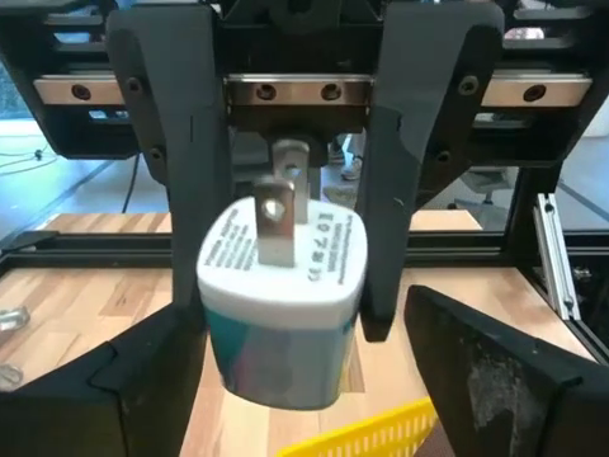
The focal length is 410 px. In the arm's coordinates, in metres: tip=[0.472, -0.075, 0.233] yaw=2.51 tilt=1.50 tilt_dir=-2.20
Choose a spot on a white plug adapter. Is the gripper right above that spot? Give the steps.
White plug adapter: pixel (284, 305)
Where the gripper would land: below the picture
Error right in the picture: about -0.007 m
Error up in the picture: about -0.033 m (measured parallel to the ground, though from here the point appears above the landing spot)
Picture right, in the arm's axes = (cos(yaw), sin(yaw)) = (cos(2.51), sin(2.51)) = (-0.807, 0.590)
Picture up, in the arm's axes = (-sin(yaw), cos(yaw)) = (-0.590, -0.807)
Move = error right * picture right + error up * picture up = -0.007 * (-0.807, 0.590) + (-0.033) * (-0.590, -0.807) = (0.025, 0.023) m
Target = tip + move = (0.472, -0.075) + (0.025, 0.023) = (0.497, -0.052) m
Length of the move = sqrt(0.025^2 + 0.023^2) = 0.034 m
Lined up (within 0.02 m)? 0.034 >= 0.02, so no
